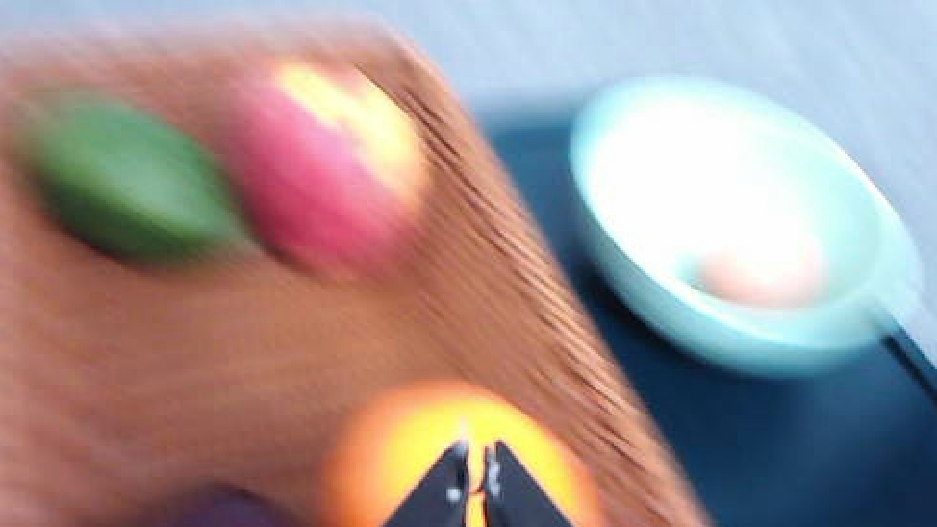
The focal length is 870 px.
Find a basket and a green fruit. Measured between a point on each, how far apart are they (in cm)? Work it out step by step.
Basket: at (110, 385), depth ≈ 31.8 cm
Green fruit: at (127, 183), depth ≈ 32.1 cm
Gap across the image ≈ 7.4 cm
Depth gap = 32.1 − 31.8 = 0.3 cm
Total distance = √(gap across the image² + depth gap²) = √(7.4² + 0.3²) = 7.4 cm
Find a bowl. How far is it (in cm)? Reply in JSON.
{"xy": [683, 164], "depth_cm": 43.2}
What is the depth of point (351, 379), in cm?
33.9
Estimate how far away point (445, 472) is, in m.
0.114
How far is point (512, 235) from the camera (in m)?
0.331
